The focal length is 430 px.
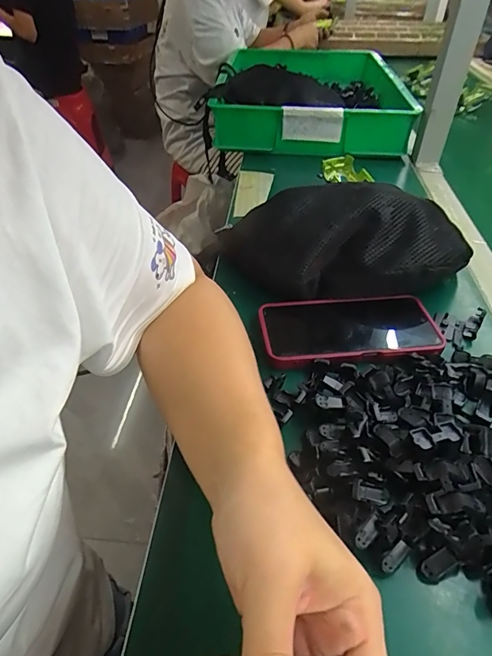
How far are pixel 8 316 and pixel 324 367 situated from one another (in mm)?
255

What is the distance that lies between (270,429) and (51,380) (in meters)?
0.12

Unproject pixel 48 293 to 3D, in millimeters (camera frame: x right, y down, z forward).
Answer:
(-99, -17, 215)

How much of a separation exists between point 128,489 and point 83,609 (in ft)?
2.50

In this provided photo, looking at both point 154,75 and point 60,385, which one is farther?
point 154,75

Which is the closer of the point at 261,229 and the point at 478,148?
the point at 261,229

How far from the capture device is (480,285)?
48.9cm

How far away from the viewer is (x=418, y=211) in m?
0.44

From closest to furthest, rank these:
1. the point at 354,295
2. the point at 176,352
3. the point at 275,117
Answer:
1. the point at 176,352
2. the point at 354,295
3. the point at 275,117

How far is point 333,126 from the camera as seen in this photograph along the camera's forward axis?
725mm

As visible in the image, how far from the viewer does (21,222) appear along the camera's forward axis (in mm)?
194

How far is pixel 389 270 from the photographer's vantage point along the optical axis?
40.8 cm

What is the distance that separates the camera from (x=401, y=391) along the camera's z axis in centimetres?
34.1

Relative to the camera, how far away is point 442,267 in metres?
0.42

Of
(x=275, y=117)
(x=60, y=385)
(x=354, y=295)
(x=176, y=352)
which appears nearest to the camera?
(x=60, y=385)

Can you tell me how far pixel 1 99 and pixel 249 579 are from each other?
0.23 metres

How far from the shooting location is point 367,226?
0.43m

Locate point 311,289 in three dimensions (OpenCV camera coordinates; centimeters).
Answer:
(6.6, -3.9, 43.1)

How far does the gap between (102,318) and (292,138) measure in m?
0.63

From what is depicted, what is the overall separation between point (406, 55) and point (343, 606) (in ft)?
5.34

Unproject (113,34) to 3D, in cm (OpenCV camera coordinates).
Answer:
(-73.2, -163.1, 237.5)

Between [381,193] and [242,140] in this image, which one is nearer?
[381,193]

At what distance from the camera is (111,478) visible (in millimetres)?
1130
